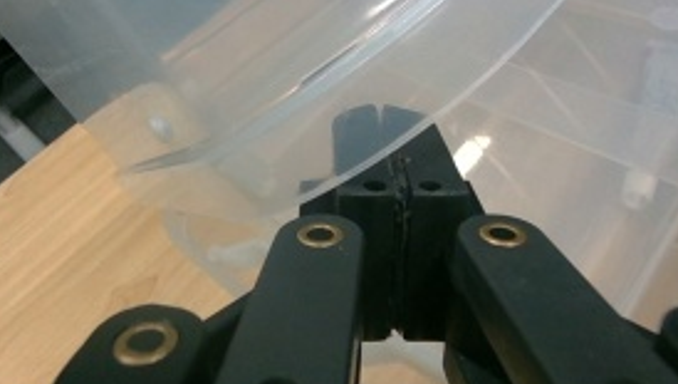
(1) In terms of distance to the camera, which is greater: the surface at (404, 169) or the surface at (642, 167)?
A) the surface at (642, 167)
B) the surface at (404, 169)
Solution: A
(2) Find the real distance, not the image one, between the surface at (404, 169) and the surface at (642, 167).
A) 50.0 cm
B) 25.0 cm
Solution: B
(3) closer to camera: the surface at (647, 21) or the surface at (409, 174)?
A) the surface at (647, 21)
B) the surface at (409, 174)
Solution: B
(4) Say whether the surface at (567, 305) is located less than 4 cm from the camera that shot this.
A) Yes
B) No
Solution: B
